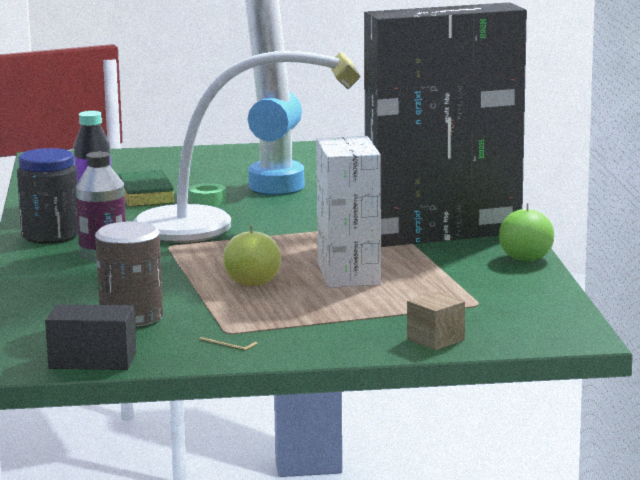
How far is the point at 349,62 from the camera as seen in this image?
2.35 meters

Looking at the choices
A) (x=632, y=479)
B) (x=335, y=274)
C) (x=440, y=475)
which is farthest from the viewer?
(x=440, y=475)

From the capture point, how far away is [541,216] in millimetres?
2234

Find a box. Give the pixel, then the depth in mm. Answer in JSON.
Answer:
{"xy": [91, 337], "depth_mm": 1905}

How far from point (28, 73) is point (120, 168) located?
1.01 meters

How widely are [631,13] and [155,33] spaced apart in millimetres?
2730

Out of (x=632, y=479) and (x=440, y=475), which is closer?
(x=632, y=479)

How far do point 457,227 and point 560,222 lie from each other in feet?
8.46

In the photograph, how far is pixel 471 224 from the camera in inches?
92.09

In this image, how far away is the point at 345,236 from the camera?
2.14m

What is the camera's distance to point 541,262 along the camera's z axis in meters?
2.25

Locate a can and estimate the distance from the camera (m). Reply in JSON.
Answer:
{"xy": [130, 269], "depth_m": 2.011}

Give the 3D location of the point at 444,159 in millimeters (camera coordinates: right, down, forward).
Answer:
(163, -105, 2302)

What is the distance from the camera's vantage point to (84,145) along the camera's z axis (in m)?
2.43

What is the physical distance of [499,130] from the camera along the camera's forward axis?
2311 mm

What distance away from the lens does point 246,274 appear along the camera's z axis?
214.0 centimetres

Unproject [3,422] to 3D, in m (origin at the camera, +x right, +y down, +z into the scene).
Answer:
(-0.710, 0.410, 3.950)

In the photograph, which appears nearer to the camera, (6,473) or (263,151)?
(263,151)

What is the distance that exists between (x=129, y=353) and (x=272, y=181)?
0.68 metres
